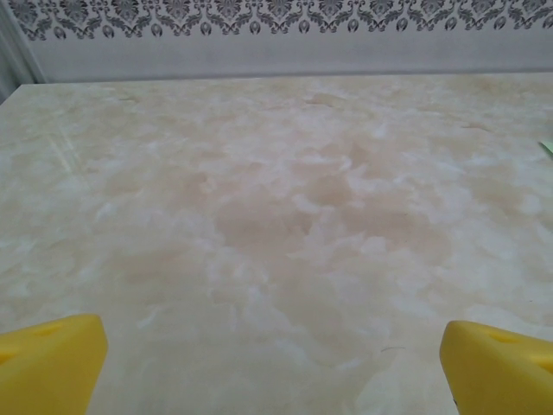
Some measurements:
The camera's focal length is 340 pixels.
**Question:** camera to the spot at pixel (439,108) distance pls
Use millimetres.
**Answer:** around 353 mm

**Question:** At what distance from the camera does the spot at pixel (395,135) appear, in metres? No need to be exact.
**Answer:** around 0.32 m

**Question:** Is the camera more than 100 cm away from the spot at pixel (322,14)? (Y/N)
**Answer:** N

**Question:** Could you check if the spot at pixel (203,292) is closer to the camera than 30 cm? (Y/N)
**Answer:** Y

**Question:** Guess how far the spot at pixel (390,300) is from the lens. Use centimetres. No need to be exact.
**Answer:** around 21 cm

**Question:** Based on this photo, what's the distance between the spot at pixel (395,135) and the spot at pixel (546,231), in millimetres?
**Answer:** around 142 mm

